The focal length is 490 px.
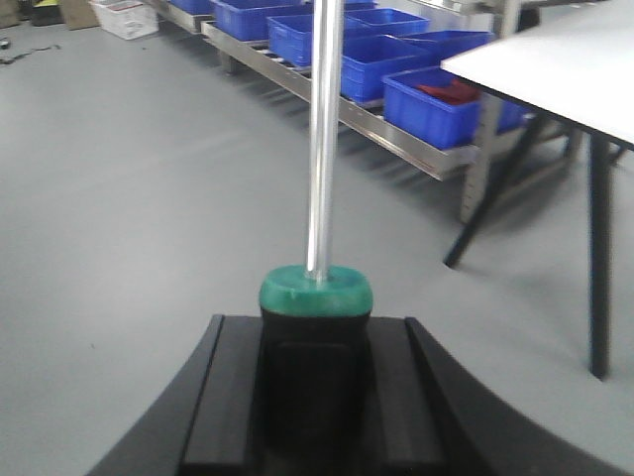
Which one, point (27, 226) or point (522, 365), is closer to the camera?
point (522, 365)

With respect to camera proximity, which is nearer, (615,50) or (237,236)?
(615,50)

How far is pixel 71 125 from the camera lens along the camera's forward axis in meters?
2.668

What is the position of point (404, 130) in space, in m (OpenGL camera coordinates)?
(0.322, 0.330, -1.770)

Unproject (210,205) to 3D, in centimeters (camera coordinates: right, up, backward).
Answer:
(-44.4, 6.7, -206.4)

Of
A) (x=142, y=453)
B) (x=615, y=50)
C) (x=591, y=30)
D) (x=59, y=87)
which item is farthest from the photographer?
(x=59, y=87)

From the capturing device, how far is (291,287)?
4.20 inches

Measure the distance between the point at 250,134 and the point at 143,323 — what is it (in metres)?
1.226

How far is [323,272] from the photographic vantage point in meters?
0.112

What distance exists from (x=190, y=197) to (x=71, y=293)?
2.022 feet

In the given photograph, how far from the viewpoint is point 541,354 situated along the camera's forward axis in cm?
142.9

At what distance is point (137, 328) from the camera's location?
1576 mm

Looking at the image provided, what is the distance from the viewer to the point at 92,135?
257.2cm

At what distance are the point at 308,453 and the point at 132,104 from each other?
118.53 inches

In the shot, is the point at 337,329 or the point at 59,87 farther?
the point at 59,87

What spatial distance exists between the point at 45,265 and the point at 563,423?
5.803ft

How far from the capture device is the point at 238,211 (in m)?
2.020

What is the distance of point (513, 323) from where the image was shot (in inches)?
59.86

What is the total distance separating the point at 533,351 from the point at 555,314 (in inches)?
6.86

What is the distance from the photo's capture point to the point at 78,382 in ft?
4.715

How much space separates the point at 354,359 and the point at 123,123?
2.824 meters

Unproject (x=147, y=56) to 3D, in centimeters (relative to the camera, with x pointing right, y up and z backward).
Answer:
(-117.1, 115.1, -342.2)

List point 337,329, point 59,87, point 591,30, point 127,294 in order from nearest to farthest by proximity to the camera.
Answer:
point 337,329 < point 591,30 < point 127,294 < point 59,87
